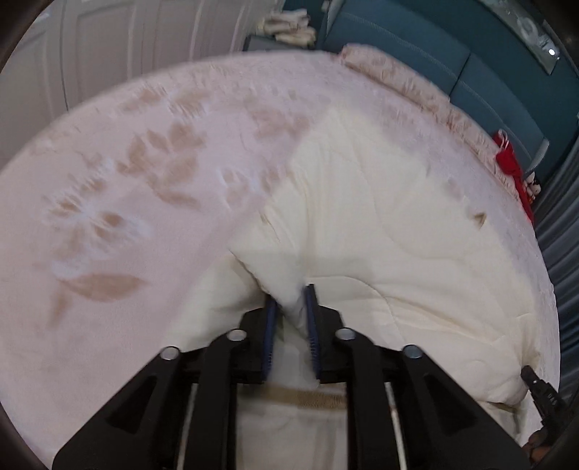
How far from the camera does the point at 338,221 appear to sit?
0.663 ft

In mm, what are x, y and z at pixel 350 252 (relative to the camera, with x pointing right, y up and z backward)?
(51, -16, -184)

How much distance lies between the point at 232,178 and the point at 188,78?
0.266 metres

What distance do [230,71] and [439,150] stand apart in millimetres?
579

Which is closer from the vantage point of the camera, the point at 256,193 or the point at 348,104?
the point at 256,193

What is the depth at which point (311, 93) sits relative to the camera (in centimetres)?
38.4

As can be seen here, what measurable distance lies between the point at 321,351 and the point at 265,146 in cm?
21.1

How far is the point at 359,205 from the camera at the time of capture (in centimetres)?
22.4

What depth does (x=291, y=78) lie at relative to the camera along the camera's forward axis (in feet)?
1.372

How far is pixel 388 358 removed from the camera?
0.222ft

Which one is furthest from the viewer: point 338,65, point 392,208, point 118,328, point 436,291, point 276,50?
point 276,50

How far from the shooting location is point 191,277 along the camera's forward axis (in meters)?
0.128

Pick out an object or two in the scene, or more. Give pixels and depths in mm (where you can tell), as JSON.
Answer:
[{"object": "red cloth", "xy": [510, 159]}, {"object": "teal upholstered headboard", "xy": [416, 47]}, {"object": "white panelled wardrobe", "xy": [108, 40]}, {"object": "cream quilted padded garment", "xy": [380, 235], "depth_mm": 207}]

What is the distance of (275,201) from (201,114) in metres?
0.159

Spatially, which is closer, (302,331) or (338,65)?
(302,331)

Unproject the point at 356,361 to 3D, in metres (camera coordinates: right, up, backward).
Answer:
(0.022, -0.042, -0.061)

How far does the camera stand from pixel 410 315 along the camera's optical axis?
6.32 inches

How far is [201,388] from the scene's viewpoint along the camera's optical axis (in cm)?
4.9
